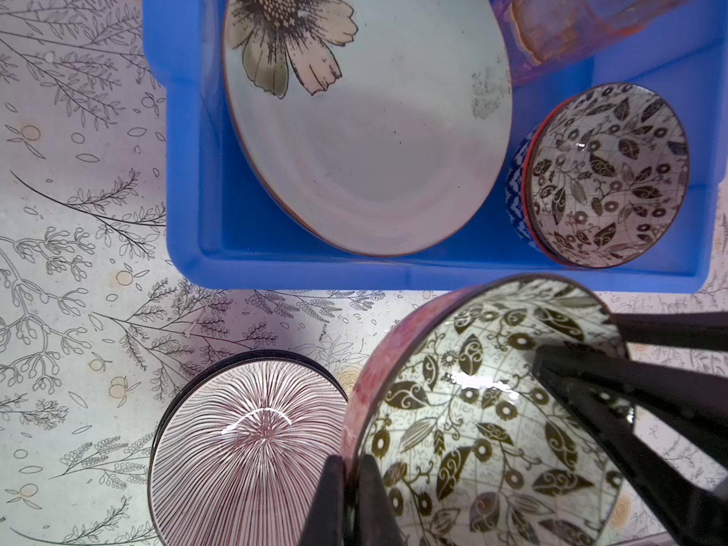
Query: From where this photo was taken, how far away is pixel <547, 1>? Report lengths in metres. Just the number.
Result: 0.215
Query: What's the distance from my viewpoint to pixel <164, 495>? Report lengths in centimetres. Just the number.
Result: 16.2
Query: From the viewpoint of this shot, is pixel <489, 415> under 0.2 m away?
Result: yep
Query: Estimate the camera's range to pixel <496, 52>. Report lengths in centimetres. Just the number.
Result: 24.2
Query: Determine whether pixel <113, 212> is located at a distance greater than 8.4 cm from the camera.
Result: yep
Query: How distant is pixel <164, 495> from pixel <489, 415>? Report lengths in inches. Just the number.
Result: 6.7
